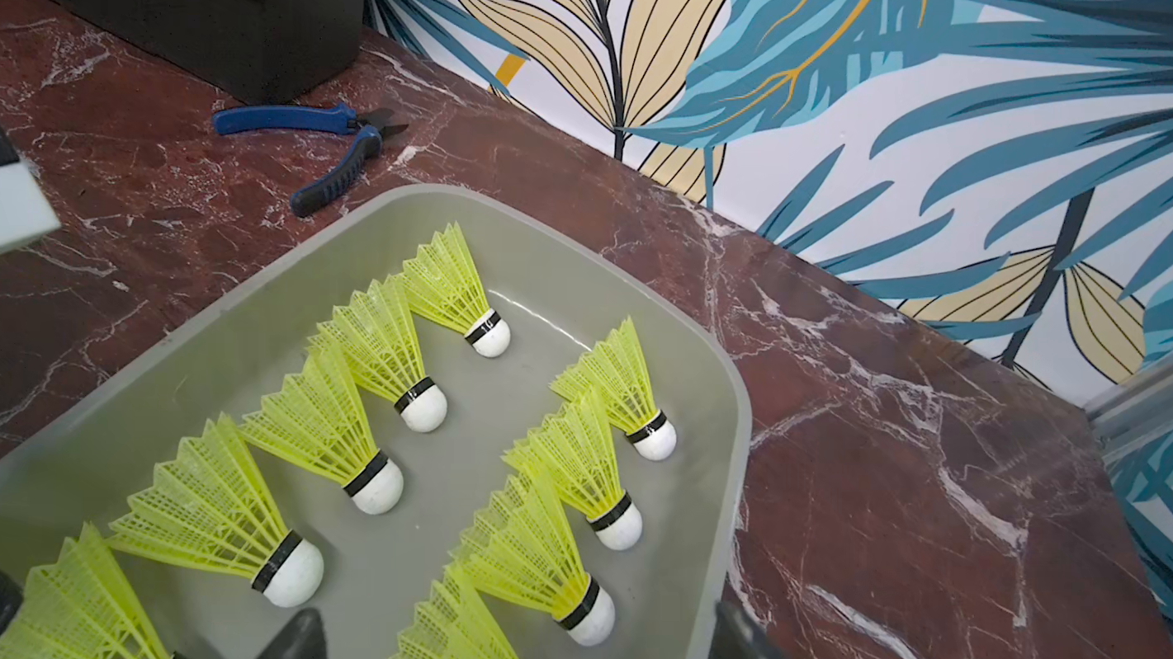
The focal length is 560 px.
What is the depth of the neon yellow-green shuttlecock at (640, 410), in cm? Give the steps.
True size ~ 7.7 cm
Opposite edges: (589, 351), (673, 448)
Size in pixels = sqrt((673 - 589)**2 + (448 - 351)**2) = 128 px
Distance = focal length * true size / size in pixels = 560 * 7.7 / 128 = 33.7 cm
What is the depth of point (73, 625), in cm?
19.3
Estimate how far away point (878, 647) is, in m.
0.32
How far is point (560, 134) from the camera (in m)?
0.58
